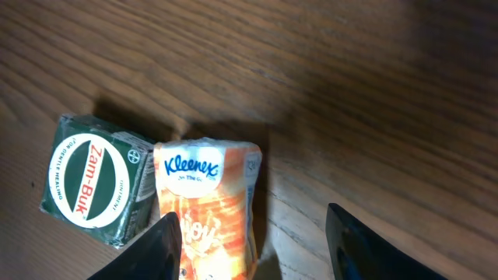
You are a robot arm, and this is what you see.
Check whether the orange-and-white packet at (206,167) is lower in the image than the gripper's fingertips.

Nope.

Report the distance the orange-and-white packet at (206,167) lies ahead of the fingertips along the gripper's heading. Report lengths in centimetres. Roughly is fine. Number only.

3

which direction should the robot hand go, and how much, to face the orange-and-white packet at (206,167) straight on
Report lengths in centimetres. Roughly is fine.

left 2, then up 1

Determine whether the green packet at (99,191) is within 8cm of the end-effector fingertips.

Nope.

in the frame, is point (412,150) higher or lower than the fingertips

Higher.

